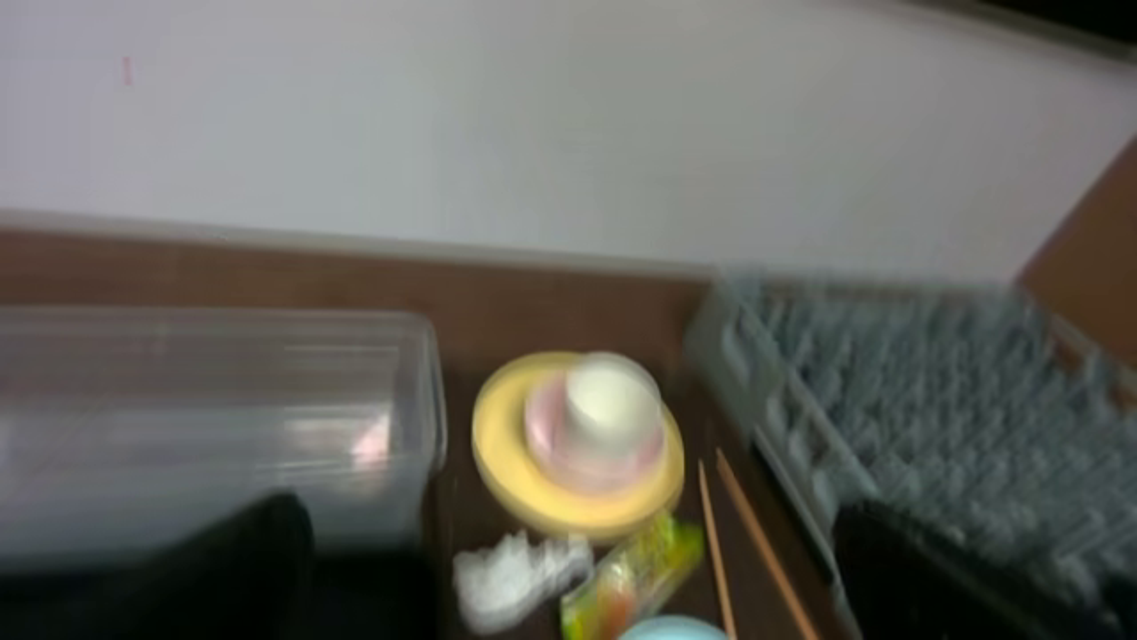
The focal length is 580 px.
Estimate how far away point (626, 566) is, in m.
0.422
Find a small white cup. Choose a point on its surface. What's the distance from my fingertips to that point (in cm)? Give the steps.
Where the fingertips would meet: pixel (567, 525), depth ≈ 9.5 cm
Small white cup: pixel (613, 402), depth ≈ 45.3 cm
Ahead = object depth − fingertip depth = 45.3 − 9.5 = 35.8 cm
Right of the fingertips ≈ 3.3 cm
Down from the fingertips ≈ 3.0 cm
Total distance = √(ahead² + right² + down²) = √(35.8² + 3.3² + 3.0²) = 36.1 cm
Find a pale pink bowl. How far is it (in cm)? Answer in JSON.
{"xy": [590, 473], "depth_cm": 43.8}
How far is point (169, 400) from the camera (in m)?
0.434
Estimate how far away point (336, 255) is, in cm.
64.0
